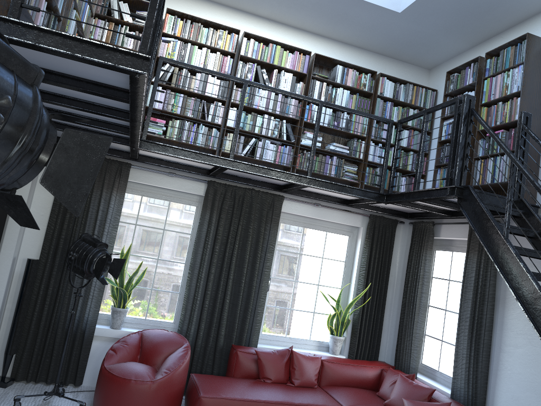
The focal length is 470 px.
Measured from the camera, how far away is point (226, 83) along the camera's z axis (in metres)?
5.35

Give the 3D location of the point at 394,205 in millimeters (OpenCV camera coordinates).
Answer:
(1508, 264, 5700)

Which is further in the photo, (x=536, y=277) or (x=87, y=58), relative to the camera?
(x=536, y=277)

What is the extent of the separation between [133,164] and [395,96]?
3343mm

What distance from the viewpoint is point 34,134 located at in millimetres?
979

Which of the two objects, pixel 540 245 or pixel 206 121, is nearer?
pixel 540 245

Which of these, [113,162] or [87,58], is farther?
[113,162]

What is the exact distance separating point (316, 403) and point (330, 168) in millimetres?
2575

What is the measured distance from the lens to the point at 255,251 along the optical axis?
214 inches

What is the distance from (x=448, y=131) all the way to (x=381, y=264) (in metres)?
1.82

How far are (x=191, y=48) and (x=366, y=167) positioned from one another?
8.24 ft

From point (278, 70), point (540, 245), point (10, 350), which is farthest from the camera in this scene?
point (278, 70)

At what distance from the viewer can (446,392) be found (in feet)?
15.8

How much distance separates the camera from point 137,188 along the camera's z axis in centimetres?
535

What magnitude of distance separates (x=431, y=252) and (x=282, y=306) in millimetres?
1896

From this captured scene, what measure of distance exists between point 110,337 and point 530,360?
13.4 feet

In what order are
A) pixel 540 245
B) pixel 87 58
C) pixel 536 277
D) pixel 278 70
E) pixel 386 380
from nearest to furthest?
pixel 87 58 → pixel 536 277 → pixel 540 245 → pixel 386 380 → pixel 278 70

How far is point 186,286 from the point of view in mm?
5252

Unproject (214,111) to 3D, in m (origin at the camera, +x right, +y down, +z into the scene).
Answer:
(-0.63, -0.82, 5.29)

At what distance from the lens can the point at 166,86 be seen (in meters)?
5.16

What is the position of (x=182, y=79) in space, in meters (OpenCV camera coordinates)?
(-0.98, -1.16, 5.20)

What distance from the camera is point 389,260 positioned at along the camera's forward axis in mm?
5919

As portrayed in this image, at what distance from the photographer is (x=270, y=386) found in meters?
4.72
